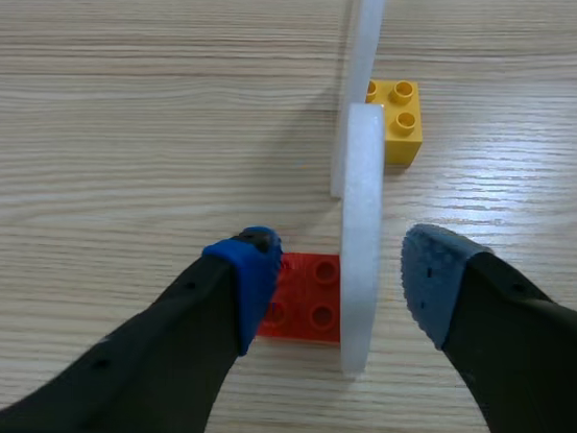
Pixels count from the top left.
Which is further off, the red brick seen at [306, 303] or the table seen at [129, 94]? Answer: The table, by depth.
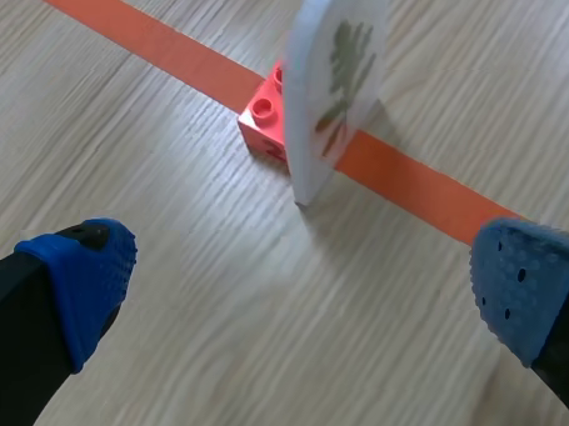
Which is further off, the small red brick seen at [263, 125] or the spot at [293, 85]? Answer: The small red brick seen at [263, 125], by depth.
